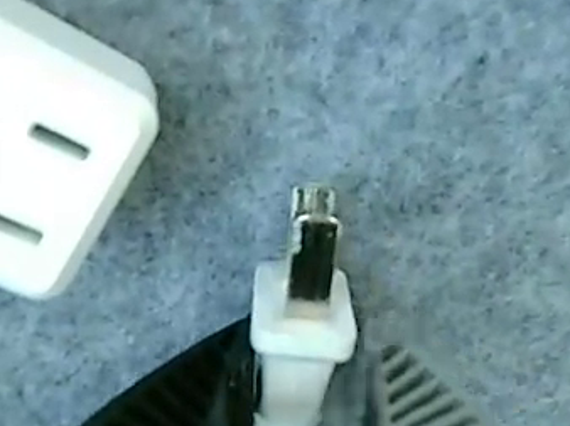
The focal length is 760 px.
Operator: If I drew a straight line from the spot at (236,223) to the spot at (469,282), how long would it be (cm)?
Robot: about 4.3 cm
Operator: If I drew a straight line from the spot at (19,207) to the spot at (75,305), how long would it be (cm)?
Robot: about 3.4 cm
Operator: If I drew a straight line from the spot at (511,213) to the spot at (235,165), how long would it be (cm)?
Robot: about 4.7 cm
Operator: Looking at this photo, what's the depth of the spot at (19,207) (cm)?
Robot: about 9.0 cm
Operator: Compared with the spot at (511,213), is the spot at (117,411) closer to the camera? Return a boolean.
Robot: true
